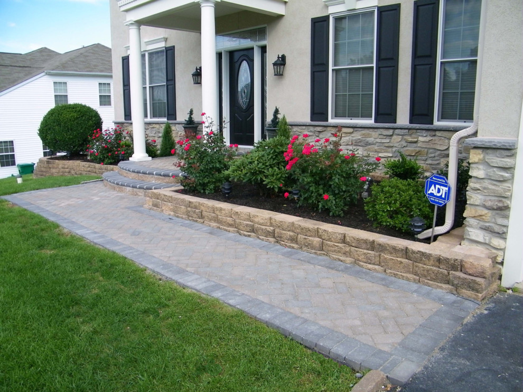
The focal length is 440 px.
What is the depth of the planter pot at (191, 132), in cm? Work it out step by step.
Edge pixels: (183, 131), (197, 131)
True span ≈ 33.7 cm
Apparent span = 197 - 183 = 14 px
Distance = focal length * true span / apparent span = 440 * 33.7 / 14 = 1059.1 cm
